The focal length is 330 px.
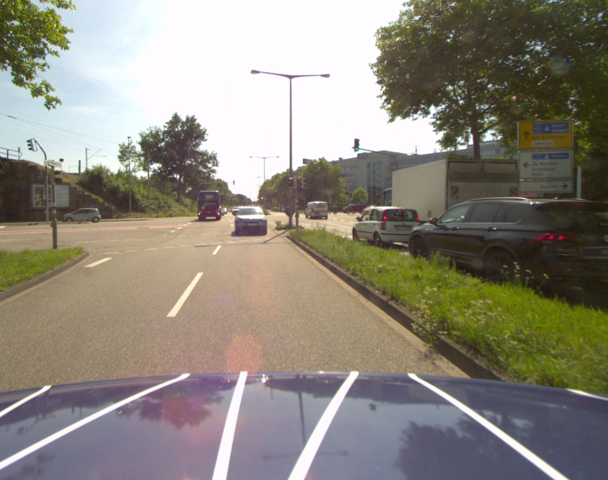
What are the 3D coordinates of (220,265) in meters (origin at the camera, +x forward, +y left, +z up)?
(9.03, 2.44, -0.74)

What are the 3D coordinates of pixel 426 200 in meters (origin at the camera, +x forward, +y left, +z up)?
(14.17, -4.64, 1.64)

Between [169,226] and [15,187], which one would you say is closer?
[169,226]

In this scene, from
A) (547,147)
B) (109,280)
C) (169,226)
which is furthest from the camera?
(169,226)

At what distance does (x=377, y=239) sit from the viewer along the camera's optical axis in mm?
12328

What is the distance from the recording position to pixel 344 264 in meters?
7.36

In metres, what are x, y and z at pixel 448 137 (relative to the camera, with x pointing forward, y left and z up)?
(21.67, -8.46, 6.40)

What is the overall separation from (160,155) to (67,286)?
61.2 metres

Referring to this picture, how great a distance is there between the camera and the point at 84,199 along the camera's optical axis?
33.3 metres

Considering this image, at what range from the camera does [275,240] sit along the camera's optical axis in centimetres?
1601

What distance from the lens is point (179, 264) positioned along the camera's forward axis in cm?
924

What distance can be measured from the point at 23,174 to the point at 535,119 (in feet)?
138

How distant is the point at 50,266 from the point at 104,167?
36234 millimetres

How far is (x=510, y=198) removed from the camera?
41.5 ft

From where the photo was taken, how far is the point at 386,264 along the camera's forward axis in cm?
804

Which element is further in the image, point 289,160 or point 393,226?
point 289,160

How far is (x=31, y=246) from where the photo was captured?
1251 centimetres

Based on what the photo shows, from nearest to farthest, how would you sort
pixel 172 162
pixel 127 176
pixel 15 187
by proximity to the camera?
pixel 15 187 → pixel 127 176 → pixel 172 162

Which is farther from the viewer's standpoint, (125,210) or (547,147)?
(125,210)

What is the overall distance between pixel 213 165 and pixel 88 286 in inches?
2682

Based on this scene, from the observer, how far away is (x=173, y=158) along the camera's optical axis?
60.8 meters

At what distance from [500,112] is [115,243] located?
65.3 ft

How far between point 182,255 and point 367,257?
6.13 m
